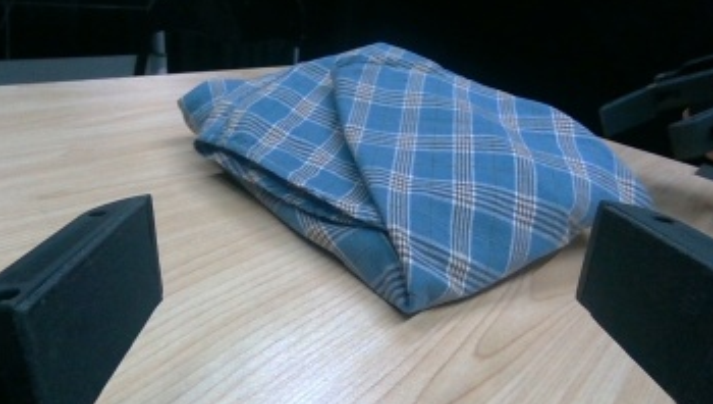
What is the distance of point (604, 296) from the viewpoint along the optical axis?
0.299 ft

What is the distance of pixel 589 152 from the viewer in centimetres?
26.7

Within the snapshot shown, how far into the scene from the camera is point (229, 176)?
0.966 ft

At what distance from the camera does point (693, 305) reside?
0.242 feet

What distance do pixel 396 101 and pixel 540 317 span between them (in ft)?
0.519

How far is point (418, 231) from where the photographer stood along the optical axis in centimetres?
20.4

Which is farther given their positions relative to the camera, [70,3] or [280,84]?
[70,3]

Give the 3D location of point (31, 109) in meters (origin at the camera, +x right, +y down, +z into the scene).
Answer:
(-0.275, -0.079, 0.352)

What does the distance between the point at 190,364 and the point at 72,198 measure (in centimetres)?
14.6

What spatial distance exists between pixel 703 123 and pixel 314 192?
236mm

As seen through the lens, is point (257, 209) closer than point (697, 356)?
No

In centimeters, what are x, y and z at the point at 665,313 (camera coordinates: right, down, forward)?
(5.2, 1.9, 7.8)

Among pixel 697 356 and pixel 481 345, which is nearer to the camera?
pixel 697 356

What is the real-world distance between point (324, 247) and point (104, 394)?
0.402ft

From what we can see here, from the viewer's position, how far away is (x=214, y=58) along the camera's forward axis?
1335 mm

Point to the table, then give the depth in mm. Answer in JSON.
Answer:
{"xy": [17, 147], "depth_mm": 285}

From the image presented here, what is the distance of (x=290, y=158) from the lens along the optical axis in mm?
253

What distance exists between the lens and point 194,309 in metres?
0.180
